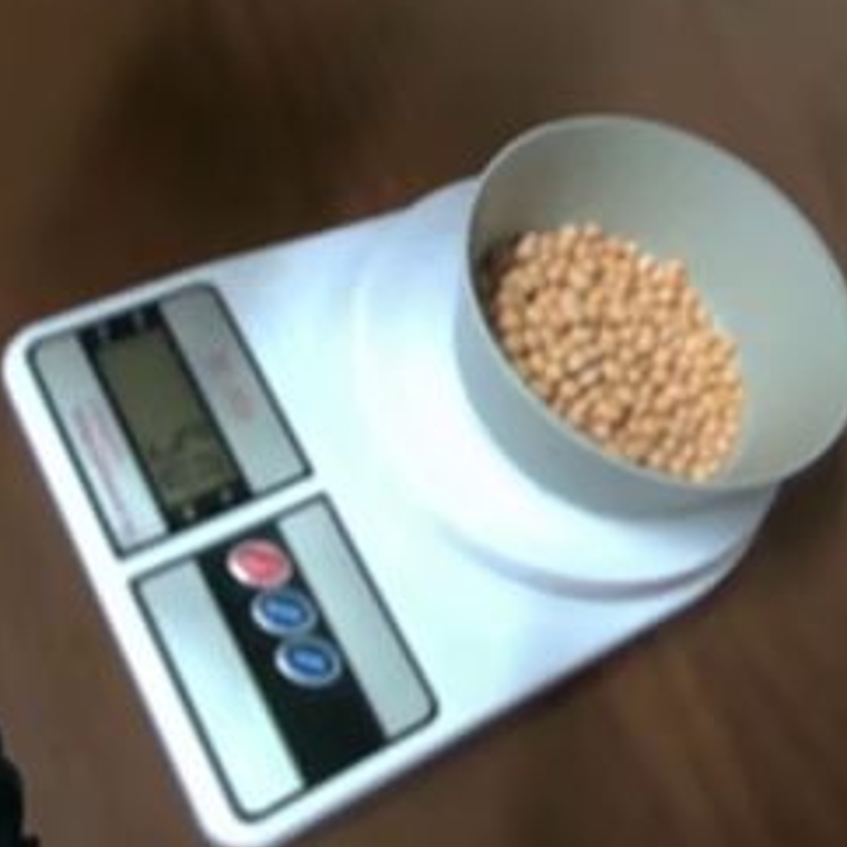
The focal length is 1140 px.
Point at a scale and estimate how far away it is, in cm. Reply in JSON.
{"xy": [355, 586], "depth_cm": 30.1}
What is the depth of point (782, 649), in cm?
36.3
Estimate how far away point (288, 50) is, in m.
0.420
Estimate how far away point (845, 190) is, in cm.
49.8
